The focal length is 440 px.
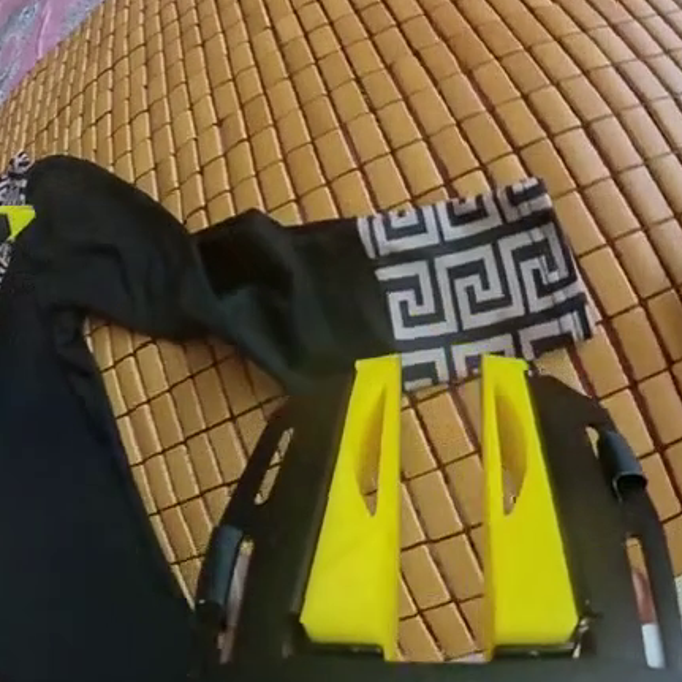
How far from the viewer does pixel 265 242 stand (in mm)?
294

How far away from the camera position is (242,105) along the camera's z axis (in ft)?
1.128

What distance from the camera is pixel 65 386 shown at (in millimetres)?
359

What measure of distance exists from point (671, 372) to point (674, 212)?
0.336ft

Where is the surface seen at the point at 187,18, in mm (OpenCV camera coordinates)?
(-179, -334, 394)

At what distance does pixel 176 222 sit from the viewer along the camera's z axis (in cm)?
33.5

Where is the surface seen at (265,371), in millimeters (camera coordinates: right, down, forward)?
(-50, 19, 288)

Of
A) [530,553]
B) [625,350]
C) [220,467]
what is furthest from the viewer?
[220,467]

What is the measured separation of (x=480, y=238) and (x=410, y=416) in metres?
0.117

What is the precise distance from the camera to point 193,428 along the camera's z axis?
0.317 m

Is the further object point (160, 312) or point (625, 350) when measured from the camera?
point (160, 312)

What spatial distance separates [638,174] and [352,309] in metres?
0.204

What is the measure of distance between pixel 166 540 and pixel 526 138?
38.4 centimetres

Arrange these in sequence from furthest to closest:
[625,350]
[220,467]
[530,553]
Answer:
[220,467]
[625,350]
[530,553]

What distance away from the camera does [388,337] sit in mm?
267

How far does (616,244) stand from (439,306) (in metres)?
0.116

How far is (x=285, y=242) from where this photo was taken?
0.294 meters

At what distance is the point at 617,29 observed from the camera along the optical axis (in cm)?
24.1

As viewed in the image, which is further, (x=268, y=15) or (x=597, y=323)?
(x=268, y=15)

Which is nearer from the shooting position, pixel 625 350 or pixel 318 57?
pixel 625 350

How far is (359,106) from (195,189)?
144mm

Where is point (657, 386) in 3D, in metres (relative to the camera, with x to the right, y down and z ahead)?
(0.180, 0.026, 0.208)

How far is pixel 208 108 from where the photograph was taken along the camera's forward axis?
1.169 feet
